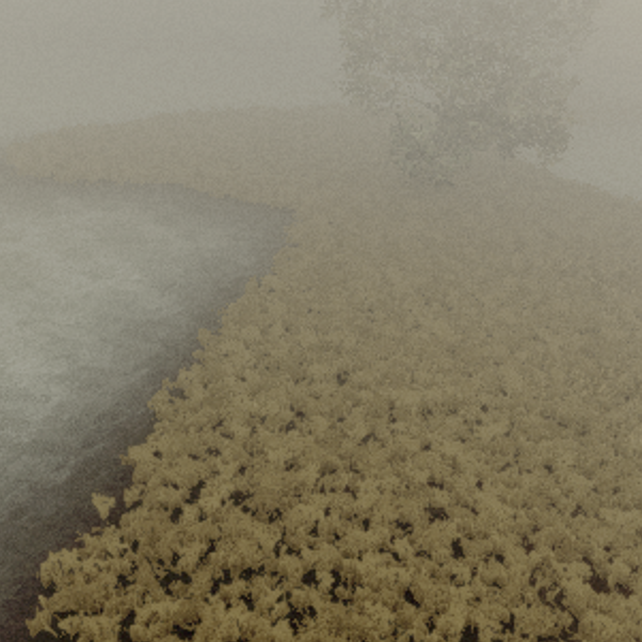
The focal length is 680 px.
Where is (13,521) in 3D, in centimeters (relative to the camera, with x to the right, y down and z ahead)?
(-608, 391, 1393)

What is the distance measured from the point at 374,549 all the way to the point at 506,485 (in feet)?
12.5

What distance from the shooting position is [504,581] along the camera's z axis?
42.9 ft

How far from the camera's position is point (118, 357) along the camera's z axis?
19626mm

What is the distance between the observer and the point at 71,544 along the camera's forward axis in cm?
1349

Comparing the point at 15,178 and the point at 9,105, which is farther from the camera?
the point at 9,105

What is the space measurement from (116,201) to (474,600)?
80.6 feet

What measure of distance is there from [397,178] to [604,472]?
25.1 m

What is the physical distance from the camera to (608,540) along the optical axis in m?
14.3

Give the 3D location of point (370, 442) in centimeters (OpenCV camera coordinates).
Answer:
(116, 277, 1619)

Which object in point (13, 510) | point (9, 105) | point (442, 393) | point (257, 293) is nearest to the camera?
point (13, 510)

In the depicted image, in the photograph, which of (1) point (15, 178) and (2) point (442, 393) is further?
(1) point (15, 178)

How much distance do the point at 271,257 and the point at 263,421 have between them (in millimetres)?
10856

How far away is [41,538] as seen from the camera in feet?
44.6

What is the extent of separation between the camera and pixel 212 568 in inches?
517

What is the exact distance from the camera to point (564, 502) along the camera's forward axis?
15358 mm

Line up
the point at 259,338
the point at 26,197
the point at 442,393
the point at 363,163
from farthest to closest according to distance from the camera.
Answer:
the point at 363,163 > the point at 26,197 > the point at 259,338 > the point at 442,393

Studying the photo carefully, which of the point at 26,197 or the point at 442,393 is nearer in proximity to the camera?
the point at 442,393

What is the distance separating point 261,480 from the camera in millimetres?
14769

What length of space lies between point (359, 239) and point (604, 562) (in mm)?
16791
